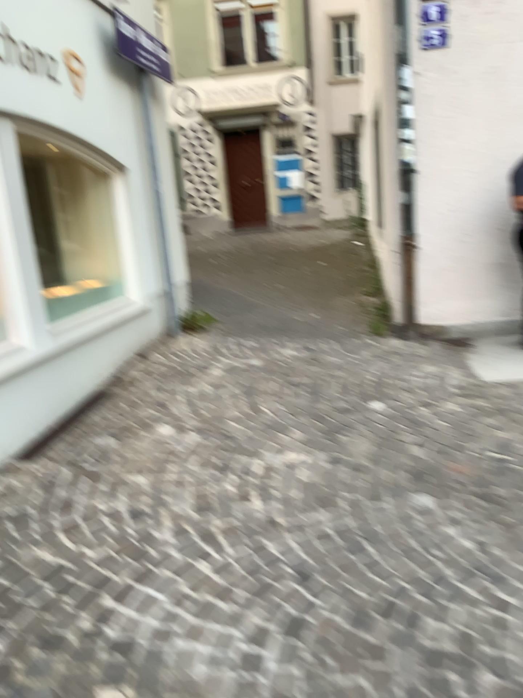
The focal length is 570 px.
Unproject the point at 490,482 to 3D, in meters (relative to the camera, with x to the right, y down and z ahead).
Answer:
(1.10, 0.66, 2.79)

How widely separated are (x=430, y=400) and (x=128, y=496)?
201cm

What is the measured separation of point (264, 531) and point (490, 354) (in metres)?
2.90

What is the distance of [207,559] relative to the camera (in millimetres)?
2309

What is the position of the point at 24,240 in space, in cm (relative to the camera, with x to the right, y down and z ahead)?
(-140, -63, 338)

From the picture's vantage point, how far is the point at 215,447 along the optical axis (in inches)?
128

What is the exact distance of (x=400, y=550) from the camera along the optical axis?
7.65ft

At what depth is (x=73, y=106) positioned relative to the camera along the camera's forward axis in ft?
13.0

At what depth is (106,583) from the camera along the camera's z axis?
219 centimetres

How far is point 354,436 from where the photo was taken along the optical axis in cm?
331

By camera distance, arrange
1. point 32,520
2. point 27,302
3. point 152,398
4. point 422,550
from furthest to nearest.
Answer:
point 152,398 > point 27,302 > point 32,520 > point 422,550

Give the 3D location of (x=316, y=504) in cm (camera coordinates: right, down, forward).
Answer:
(25, 73, 267)

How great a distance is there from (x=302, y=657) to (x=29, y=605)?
3.31 ft

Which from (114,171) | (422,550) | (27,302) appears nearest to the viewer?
(422,550)

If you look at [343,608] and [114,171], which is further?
[114,171]

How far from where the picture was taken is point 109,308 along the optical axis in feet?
15.2

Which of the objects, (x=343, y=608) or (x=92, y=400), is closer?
(x=343, y=608)

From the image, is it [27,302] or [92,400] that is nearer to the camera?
[27,302]

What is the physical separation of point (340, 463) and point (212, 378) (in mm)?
1577

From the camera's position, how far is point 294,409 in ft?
12.2

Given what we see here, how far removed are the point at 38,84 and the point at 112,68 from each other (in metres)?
1.33

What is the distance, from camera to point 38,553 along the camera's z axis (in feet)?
7.80

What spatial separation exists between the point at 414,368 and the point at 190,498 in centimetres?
228
